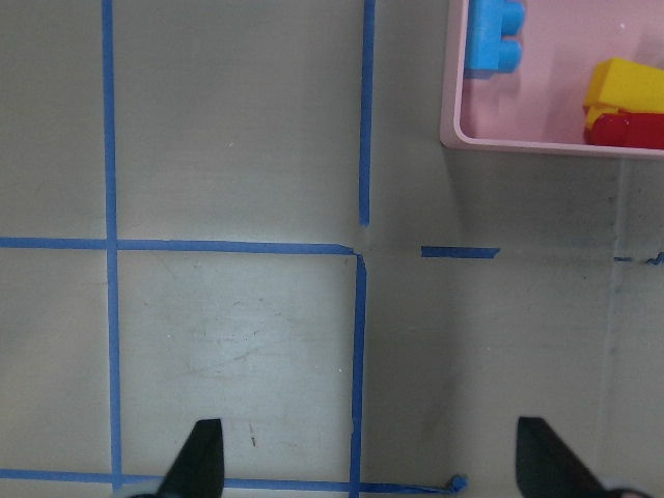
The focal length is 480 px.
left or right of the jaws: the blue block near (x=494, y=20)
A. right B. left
A
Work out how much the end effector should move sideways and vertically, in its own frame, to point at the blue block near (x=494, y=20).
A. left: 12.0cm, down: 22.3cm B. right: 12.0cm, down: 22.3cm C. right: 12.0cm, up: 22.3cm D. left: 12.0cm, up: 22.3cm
C
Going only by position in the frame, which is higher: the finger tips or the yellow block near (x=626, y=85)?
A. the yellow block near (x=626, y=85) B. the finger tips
A
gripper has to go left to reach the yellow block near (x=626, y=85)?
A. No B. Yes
A
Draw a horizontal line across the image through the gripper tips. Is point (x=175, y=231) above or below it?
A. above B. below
A
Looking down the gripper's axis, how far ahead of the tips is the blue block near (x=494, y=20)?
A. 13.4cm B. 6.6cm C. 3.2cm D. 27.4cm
D
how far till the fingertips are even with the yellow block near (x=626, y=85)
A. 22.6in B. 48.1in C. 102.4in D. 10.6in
D
